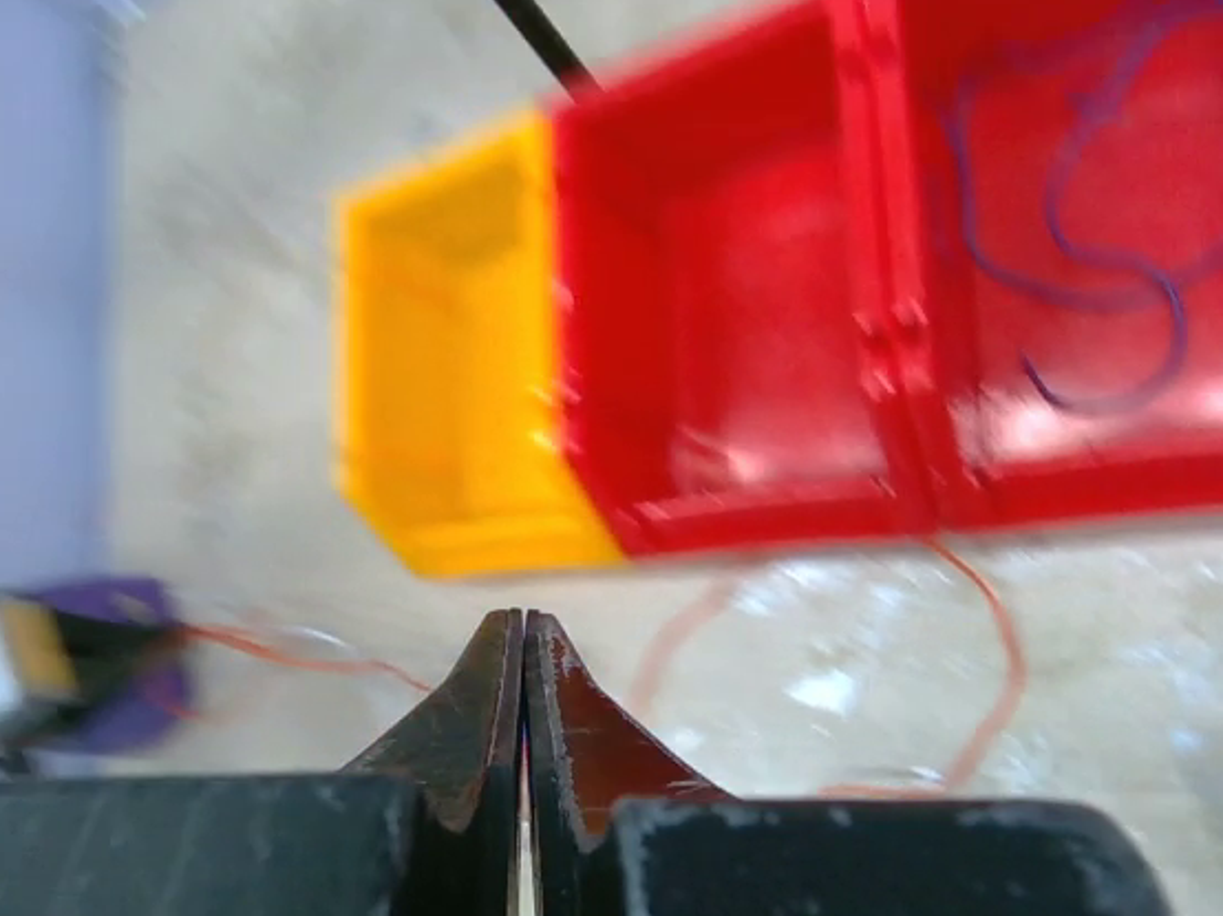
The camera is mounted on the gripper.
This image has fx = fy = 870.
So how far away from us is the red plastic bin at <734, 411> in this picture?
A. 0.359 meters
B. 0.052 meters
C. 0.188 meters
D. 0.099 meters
A. 0.359 meters
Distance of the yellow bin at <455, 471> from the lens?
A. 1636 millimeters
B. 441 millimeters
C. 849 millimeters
B. 441 millimeters
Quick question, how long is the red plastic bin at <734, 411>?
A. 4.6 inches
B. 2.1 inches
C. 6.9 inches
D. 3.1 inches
C. 6.9 inches
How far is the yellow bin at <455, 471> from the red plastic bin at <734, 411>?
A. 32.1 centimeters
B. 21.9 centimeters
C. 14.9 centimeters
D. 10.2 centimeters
C. 14.9 centimeters
